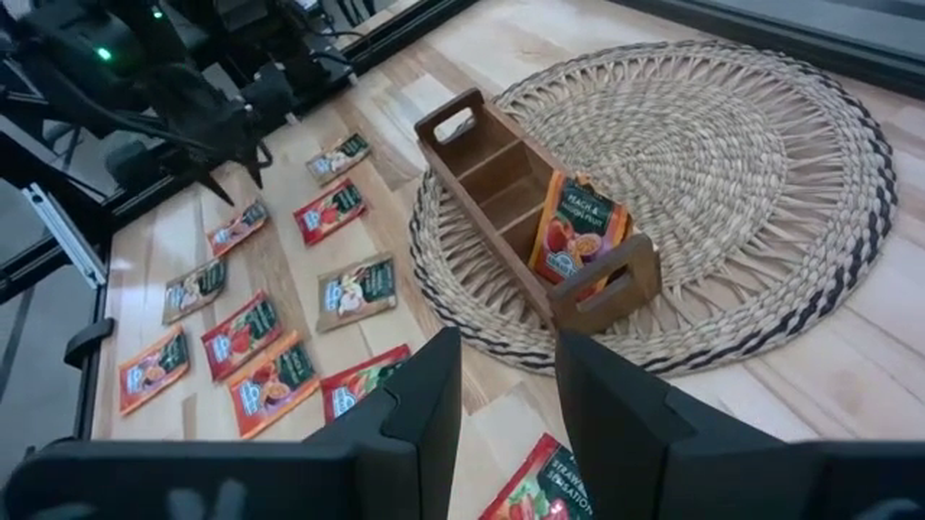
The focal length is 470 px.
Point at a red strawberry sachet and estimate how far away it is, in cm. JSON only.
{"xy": [338, 207], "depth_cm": 51.0}
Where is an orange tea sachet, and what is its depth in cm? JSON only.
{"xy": [586, 223], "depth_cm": 30.4}
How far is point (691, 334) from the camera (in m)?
0.30
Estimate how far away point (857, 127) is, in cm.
34.3
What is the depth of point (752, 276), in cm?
30.4
